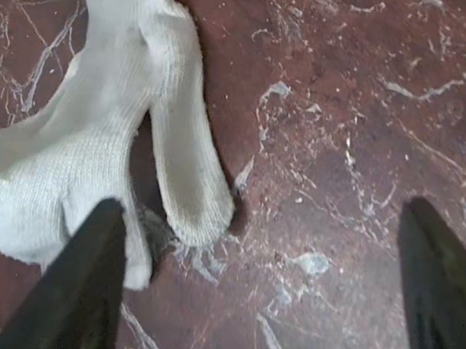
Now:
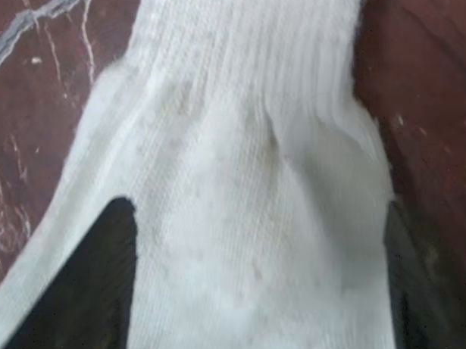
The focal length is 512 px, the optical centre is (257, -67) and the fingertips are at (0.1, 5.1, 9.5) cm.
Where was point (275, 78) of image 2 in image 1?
[138, 10]
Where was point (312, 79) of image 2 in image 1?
[152, 0]
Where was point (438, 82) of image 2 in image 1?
out of view
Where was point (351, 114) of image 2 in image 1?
[172, 8]
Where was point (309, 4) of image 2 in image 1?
out of view
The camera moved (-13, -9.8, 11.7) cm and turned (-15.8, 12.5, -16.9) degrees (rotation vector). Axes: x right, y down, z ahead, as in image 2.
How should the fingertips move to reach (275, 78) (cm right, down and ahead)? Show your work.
Match in image 1: (138, 10)
Lens distortion: small
Without the rotation = (138, 10) rotated by (15.8, -12.5, 16.9) degrees = (14, -189)
Parallax in y = -189 - 78 = -267 px
Pixels from centre = -189 - (-67) = -122 px
Depth = (focal length · move down - pixels from centre · move ahead) / parallax = (512 · (-9.8) - (-122) · 11.7) / (-267) = (-5017.6 - (-1427.4)) / (-267) = -3590.2 / (-267) = 13.4 cm
Right of the camera ≈ 0.5 cm
Down from the camera ≈ 3.5 cm
From the fingertips = (right, down, depth) - fingertips = (0.5, 3.5, 13.4) - (0.1, 5.1, 9.5) = (0.4, -1.6, 3.9) cm
Between the fingers? no
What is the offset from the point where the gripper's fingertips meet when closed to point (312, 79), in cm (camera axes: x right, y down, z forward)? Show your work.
Match in image 1: (152, 0)
Lens distortion: small
Without the rotation = (152, 0) rotated by (15.8, -12.5, 16.9) degrees = (32, -195)
Parallax in x = 32 - 312 = -280 px
Pixels from centre = 32 - 257 = -225 px
Depth = (focal length · move right - pixels from centre · move ahead) / parallax = (512 · (-13) - (-225) · 11.7) / (-280) = (-6656 - (-2632.5)) / (-280) = -4023.5 / (-280) = 14.4 cm
Right of the camera ≈ 1.5 cm
Down from the camera ≈ 3.8 cm
From the fingertips = (right, down, depth) - fingertips = (1.5, 3.8, 14.4) - (0.1, 5.1, 9.5) = (1.4, -1.3, 4.9) cm
Between the fingers? no
